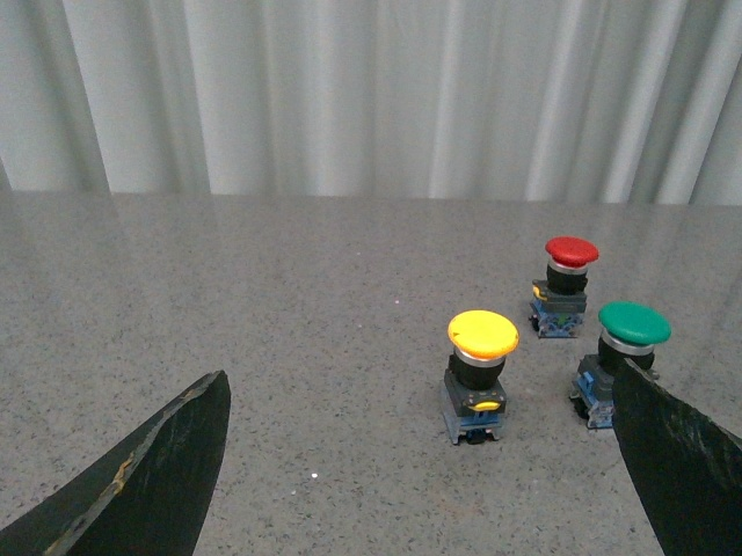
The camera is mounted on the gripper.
For the green-capped button at column 632, row 323 to come late in a sideways sweep across the picture, which side should the sweep start on, left or right? -> left
From the camera's viewpoint, would 'go left of the green-capped button at column 632, row 323' be a good hint for finding the yellow cap at column 482, row 335? -> yes
Judging by the camera image, is 'the gripper is not to the right of the red-capped button at column 570, row 251' true or false? -> true
A horizontal line sweeps up the photo from the bottom edge. Which of the red-capped button at column 570, row 251 or the yellow cap at column 482, row 335 does it touch first? -> the yellow cap
